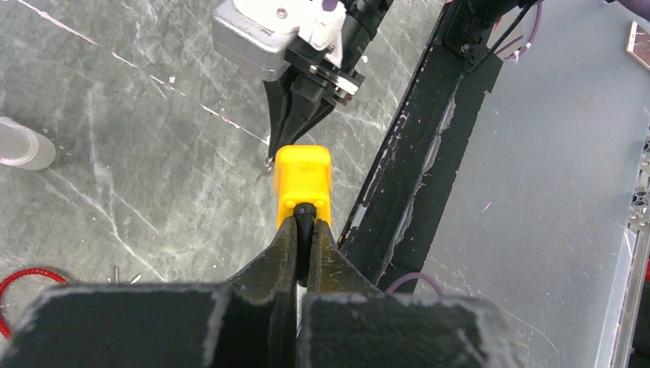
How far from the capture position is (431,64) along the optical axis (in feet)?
1.592

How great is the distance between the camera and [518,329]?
0.494 meters

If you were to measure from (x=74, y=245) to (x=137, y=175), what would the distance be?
0.286 ft

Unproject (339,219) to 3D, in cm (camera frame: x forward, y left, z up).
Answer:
(41.3, -1.9, -4.2)

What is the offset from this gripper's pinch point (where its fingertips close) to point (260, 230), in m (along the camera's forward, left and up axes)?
(0.229, 0.067, -0.033)

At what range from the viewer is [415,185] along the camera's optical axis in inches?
17.82

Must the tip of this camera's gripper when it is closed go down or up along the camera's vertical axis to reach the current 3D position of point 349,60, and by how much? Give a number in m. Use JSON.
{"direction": "up", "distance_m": 0.110}

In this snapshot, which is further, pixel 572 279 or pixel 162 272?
pixel 572 279

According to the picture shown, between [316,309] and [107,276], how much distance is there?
367 millimetres

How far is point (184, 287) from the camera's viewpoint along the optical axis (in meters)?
0.036

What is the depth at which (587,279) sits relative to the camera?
55.8 centimetres

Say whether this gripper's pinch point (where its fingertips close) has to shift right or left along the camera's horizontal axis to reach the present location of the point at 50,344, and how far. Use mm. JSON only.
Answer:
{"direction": "left", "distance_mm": 20}

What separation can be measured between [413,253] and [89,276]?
0.368 meters

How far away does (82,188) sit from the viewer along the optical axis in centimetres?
32.2

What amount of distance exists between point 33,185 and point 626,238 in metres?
0.891

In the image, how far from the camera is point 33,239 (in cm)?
30.5

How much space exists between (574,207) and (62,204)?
72.8cm

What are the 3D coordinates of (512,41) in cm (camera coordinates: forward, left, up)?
(54.2, -31.2, 23.9)

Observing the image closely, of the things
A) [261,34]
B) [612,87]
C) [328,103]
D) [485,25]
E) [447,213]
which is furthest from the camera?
[612,87]

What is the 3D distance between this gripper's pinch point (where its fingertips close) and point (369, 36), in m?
0.171

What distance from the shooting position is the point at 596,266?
1.869 ft

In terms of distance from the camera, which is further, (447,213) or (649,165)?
(649,165)

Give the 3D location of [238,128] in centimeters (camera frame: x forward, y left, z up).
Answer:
(38.1, 9.9, 6.6)

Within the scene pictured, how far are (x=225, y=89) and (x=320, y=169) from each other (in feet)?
0.887

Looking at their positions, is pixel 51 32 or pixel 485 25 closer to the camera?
pixel 51 32

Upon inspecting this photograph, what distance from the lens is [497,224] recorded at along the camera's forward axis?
0.498 meters

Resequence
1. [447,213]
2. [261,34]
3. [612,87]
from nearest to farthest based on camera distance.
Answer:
[261,34]
[447,213]
[612,87]
